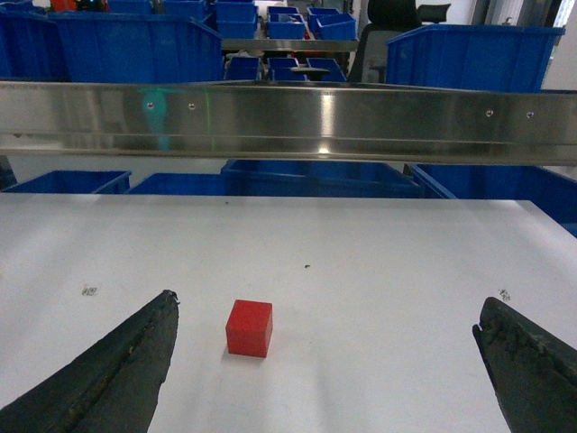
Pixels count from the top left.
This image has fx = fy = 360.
### left or right for the magnetic block seen at (249, 325)
left

### How far is the magnetic block seen at (249, 325) in front of your fingers, counting only the direction they point?
roughly 5.9 inches

### camera view, up or down, to get the fingers pointed at the magnetic block seen at (249, 325)
down

